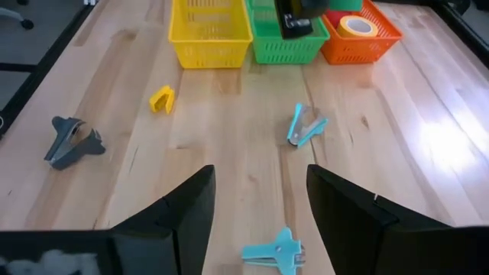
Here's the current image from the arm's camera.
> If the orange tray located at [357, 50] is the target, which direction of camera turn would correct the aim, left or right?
right
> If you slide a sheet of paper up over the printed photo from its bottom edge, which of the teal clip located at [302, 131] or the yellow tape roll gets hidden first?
the teal clip
